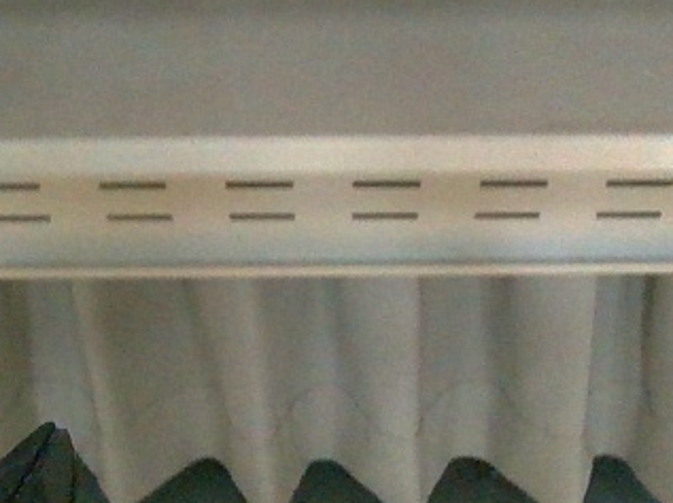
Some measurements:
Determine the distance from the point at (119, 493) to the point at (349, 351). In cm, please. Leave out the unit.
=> 23.1
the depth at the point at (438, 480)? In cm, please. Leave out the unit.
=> 75.3
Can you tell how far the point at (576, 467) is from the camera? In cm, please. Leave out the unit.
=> 69.9
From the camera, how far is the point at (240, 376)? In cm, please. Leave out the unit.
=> 73.2
